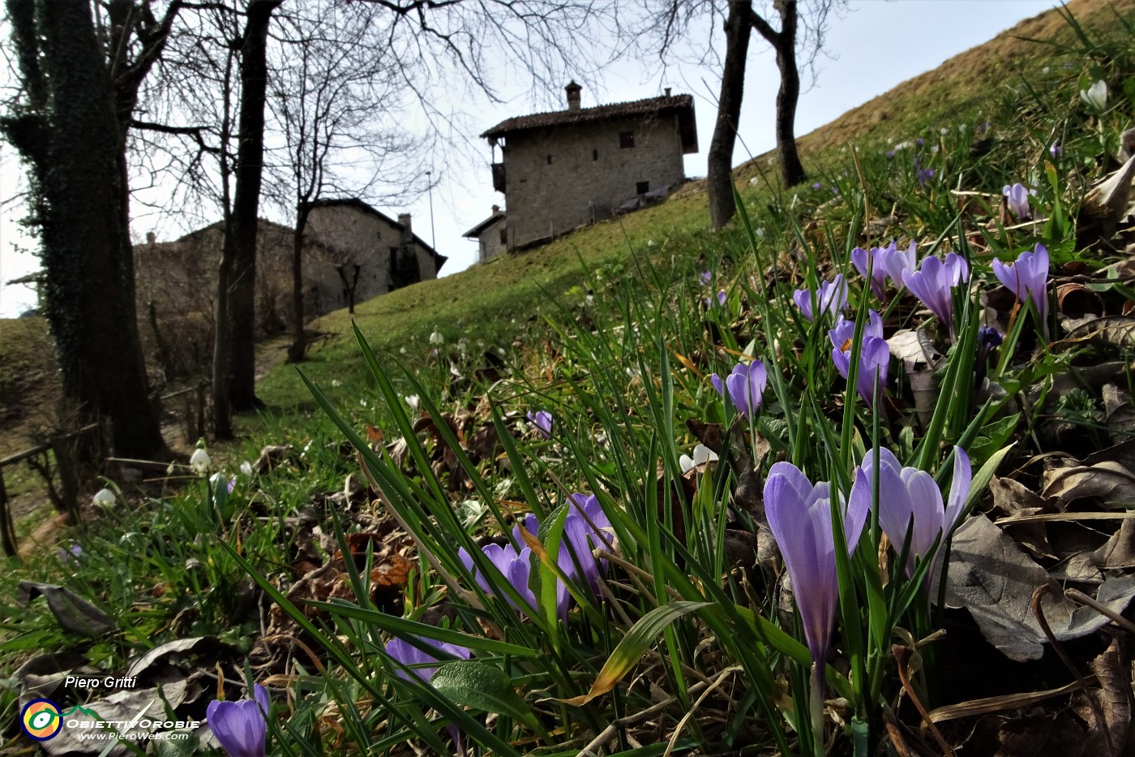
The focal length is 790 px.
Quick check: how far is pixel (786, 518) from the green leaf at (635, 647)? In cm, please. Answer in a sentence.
The distance is about 5.3 centimeters.
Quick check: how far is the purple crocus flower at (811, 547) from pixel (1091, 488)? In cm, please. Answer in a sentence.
The distance is about 9.8 centimeters.
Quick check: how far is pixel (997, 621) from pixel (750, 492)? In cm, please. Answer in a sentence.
The distance is about 7.5 centimeters.
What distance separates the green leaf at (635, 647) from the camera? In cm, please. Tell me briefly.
About 21.0 centimeters from the camera.
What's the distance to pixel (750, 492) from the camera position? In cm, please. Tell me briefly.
24.9 centimeters.
